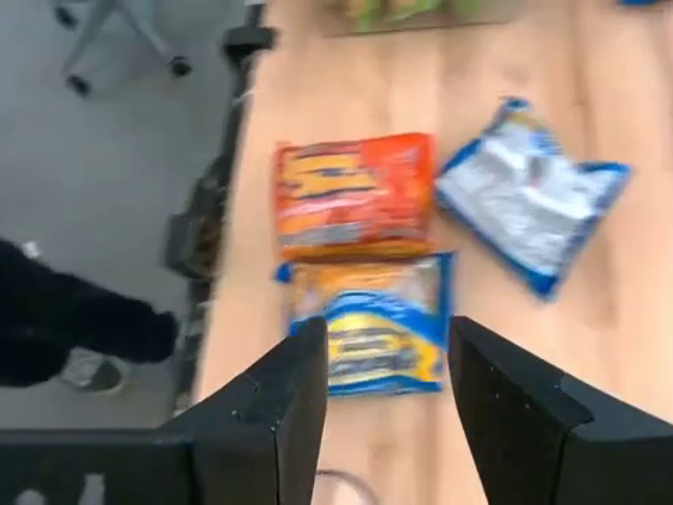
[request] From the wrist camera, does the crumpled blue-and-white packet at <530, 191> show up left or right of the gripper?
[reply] I'd say right.
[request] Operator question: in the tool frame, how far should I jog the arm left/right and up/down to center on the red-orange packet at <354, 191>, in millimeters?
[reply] Move 7 millimeters left and 26 millimeters down.
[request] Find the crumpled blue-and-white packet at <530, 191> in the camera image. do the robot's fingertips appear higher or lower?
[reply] The robot's fingertips are lower in the camera image.
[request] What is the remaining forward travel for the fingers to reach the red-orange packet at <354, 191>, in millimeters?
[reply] 275 millimeters in the pointing direction.
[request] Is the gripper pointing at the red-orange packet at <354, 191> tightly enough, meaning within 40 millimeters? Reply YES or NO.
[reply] YES
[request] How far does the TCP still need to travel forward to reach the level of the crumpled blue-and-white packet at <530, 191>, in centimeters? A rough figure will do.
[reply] Approximately 26 centimeters.
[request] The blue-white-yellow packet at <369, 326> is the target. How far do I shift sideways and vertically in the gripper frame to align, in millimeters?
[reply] Shift 4 millimeters right and 107 millimeters down.
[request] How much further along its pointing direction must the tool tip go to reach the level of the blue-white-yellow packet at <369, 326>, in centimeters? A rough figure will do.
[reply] About 19 centimeters along the axis.
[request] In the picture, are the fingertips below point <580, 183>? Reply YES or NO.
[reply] YES.
